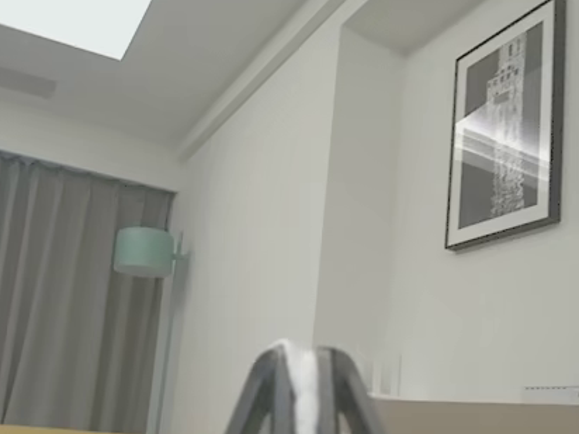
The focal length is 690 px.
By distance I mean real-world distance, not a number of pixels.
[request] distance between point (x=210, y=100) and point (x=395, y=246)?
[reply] 1.607 meters
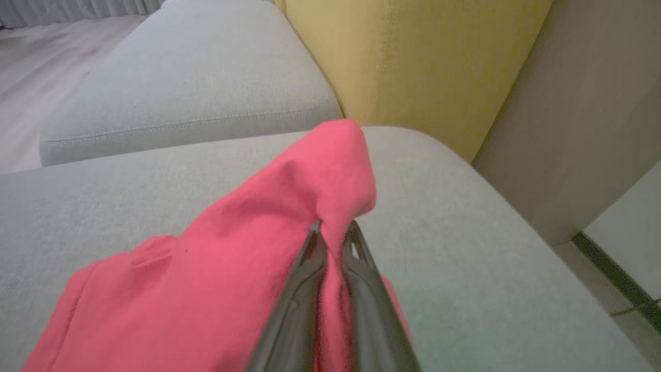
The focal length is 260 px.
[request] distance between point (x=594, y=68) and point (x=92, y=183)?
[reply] 0.681 meters
